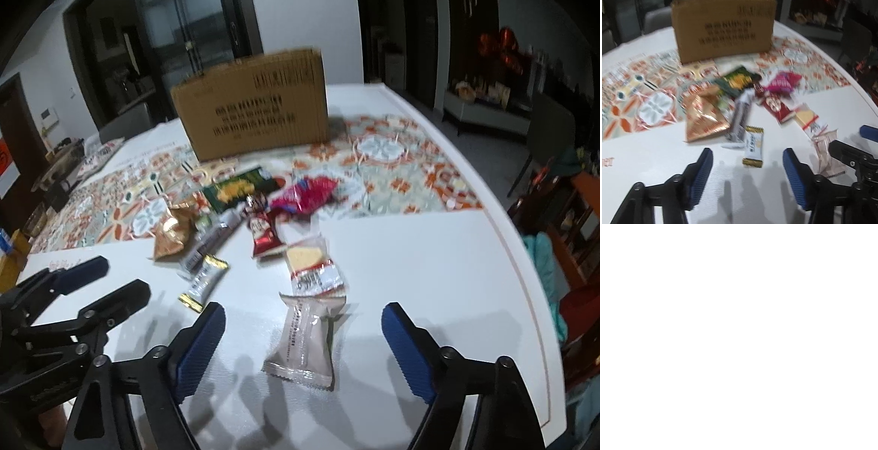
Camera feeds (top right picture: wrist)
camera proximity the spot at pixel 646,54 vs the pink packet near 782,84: pink packet near 782,84
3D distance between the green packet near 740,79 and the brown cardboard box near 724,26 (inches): 5
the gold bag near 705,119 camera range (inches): 7
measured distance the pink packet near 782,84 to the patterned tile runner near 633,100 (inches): 12
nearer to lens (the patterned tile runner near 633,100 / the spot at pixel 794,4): patterned tile runner near 633,100
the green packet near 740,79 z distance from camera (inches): 10
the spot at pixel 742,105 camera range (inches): 9
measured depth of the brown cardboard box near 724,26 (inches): 11
